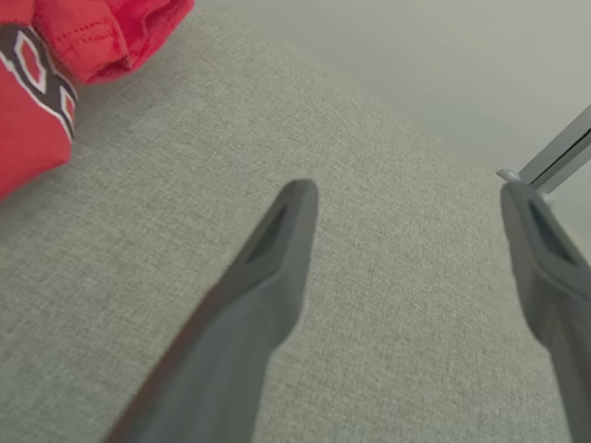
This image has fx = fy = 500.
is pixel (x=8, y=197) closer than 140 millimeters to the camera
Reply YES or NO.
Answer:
NO
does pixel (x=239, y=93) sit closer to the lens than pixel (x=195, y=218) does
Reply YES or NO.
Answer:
NO
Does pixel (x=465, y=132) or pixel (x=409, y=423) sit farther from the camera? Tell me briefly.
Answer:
When pixel (x=465, y=132) and pixel (x=409, y=423) are compared by camera distance, the farther is pixel (x=465, y=132).
